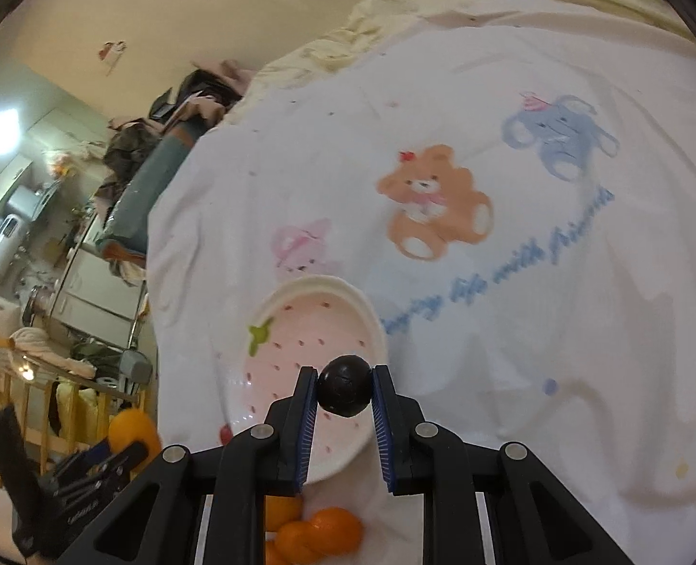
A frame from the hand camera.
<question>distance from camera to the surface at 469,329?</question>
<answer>0.203m</answer>
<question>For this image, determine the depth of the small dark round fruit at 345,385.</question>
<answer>0.109m</answer>
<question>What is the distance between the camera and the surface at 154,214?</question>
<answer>0.530m</answer>
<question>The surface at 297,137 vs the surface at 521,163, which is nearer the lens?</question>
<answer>the surface at 521,163</answer>
